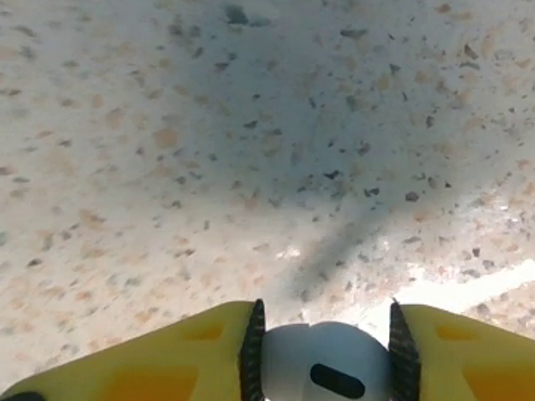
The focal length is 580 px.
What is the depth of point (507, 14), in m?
0.102
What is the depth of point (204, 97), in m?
0.109
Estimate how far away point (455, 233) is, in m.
0.113
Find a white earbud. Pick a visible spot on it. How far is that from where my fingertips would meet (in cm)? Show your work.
Where the fingertips would meet: at (328, 333), depth: about 9.3 cm
White earbud: at (326, 372), depth: about 8.3 cm
Forward = object depth - fingertip depth = 8.3 - 9.3 = -1.0 cm
Right of the fingertips: about -0.1 cm
Down from the fingertips: about 0.2 cm
Distance = sqrt(forward^2 + right^2 + down^2) = sqrt((-1.0)^2 + (-0.1)^2 + 0.2^2) = 1.0 cm
